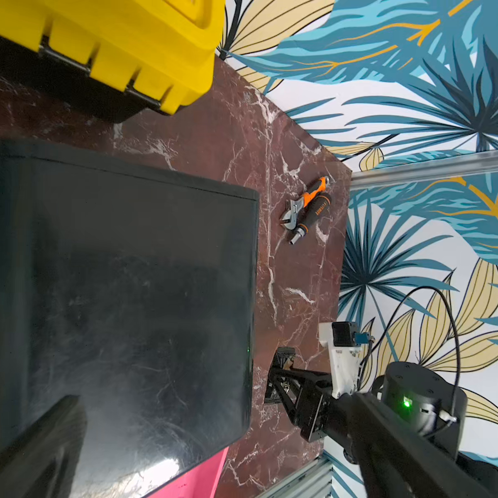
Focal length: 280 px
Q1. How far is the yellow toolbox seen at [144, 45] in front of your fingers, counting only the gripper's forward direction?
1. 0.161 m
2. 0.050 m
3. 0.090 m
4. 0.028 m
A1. 1.

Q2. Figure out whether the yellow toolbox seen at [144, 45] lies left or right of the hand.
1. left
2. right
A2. 1.

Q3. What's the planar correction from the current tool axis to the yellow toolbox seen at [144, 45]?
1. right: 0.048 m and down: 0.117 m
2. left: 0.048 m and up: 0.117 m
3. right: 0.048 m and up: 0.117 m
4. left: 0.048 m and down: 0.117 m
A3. 2.

